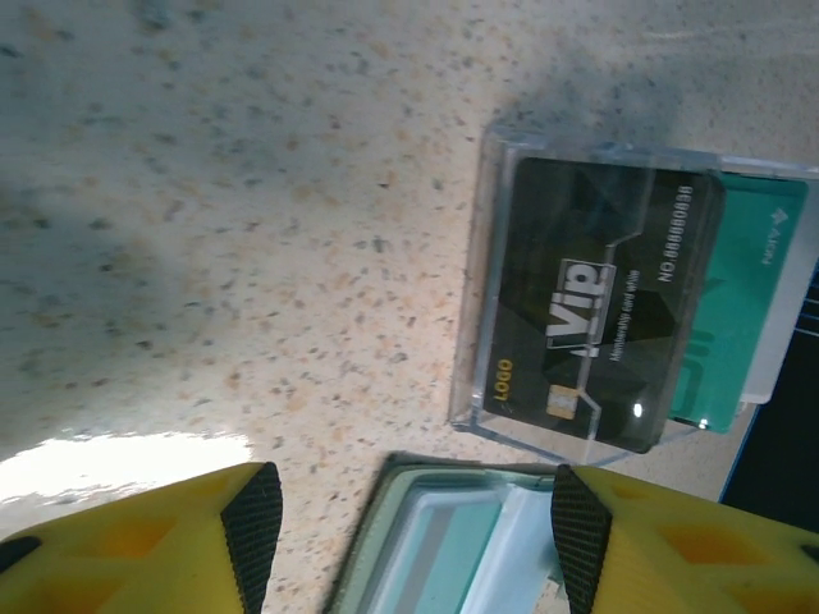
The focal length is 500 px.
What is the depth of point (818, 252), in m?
0.170
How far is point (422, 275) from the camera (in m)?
0.154
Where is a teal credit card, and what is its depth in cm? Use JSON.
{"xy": [763, 207], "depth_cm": 16.1}
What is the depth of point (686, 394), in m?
0.187
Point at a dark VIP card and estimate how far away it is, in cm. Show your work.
Location: (609, 242)
Opposite edges: (581, 437), (622, 166)
Span in pixels = √((622 - 581)² + (437 - 166)²) = 274 px
True span ≈ 8.4 cm
Distance from the camera = focal length × true span / span in pixels = 500 × 8.4 / 274 = 15.3 cm
